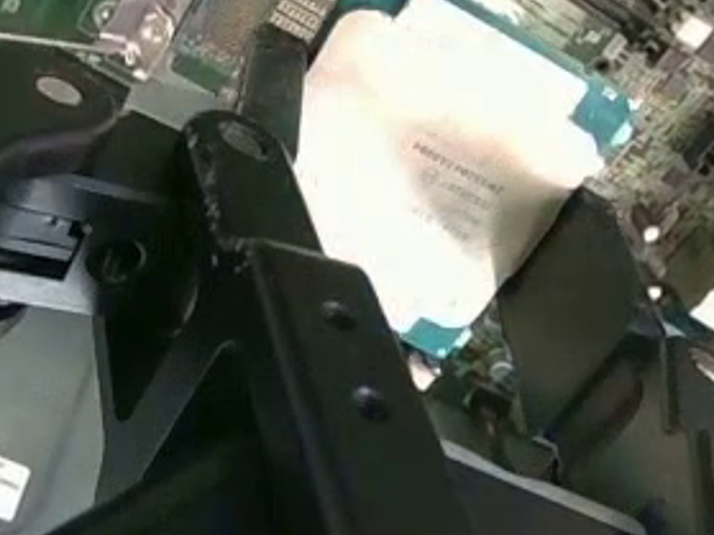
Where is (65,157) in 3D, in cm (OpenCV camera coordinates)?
(-2.9, -1.1, 9.9)

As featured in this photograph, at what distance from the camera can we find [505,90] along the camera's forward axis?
13.8 centimetres

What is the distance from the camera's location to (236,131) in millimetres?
114

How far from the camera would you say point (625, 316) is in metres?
0.13

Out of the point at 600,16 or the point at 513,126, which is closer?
the point at 513,126

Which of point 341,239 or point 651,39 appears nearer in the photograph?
point 341,239

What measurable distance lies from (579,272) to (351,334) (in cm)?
6.3

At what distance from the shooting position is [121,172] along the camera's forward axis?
106 millimetres

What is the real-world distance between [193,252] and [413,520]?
0.137ft

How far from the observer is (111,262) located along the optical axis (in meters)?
0.11

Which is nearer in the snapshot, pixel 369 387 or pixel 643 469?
pixel 369 387

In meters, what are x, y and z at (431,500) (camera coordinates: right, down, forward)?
(0.005, 0.016, 0.073)

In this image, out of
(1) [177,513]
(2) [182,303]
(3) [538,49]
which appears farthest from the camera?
(3) [538,49]

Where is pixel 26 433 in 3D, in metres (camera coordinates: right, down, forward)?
(-0.078, 0.039, 0.242)

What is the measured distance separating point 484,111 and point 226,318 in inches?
2.49

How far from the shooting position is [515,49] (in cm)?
13.6

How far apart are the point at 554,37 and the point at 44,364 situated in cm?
16.6

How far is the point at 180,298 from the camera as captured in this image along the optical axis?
0.10m

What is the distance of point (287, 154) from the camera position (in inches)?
4.50

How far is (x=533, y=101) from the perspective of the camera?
139mm

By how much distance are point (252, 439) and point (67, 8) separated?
0.23 meters

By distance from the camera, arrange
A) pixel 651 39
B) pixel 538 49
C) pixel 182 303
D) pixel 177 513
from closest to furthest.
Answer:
pixel 177 513 < pixel 182 303 < pixel 538 49 < pixel 651 39

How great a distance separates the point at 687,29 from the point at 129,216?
20.3cm
